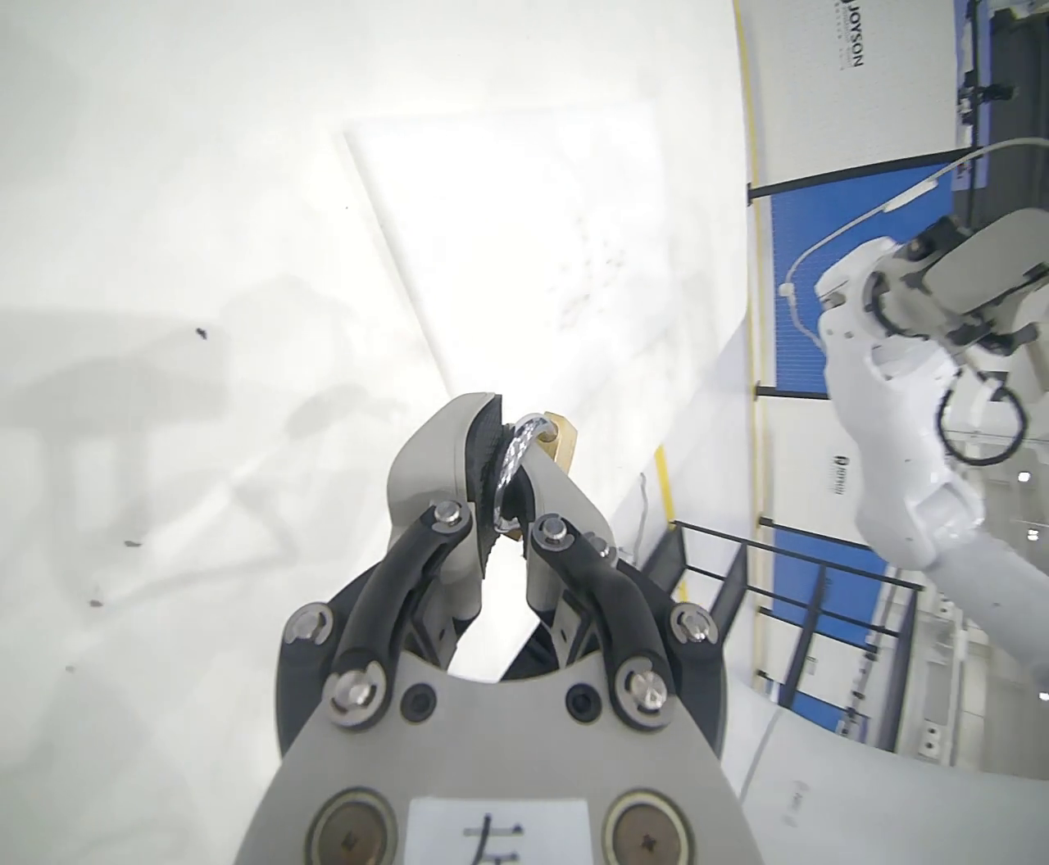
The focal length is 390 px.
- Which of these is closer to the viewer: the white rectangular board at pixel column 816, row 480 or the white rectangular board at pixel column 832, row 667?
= white rectangular board at pixel column 816, row 480
